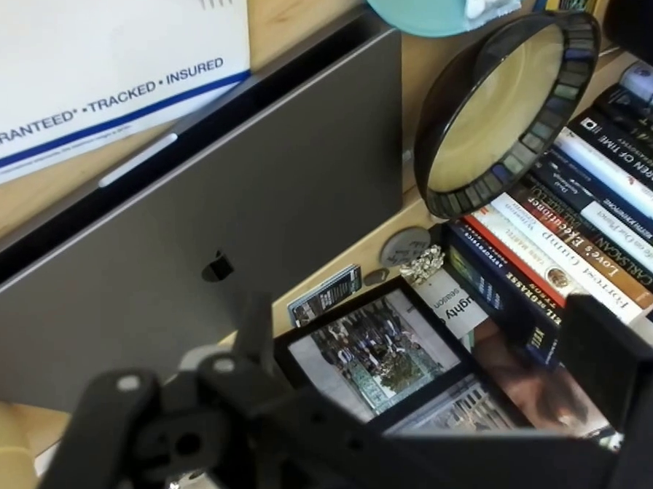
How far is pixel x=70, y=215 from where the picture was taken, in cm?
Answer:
It's roughly 31.9 cm from the lens.
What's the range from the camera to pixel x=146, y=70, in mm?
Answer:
It's roughly 289 mm from the lens.
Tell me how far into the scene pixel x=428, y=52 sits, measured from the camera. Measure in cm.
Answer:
Somewhere near 41.9 cm.
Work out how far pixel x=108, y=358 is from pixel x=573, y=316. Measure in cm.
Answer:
I'd say 38.4 cm.
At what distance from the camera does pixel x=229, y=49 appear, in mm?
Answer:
Maybe 311 mm.
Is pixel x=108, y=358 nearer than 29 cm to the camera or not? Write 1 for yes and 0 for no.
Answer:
0
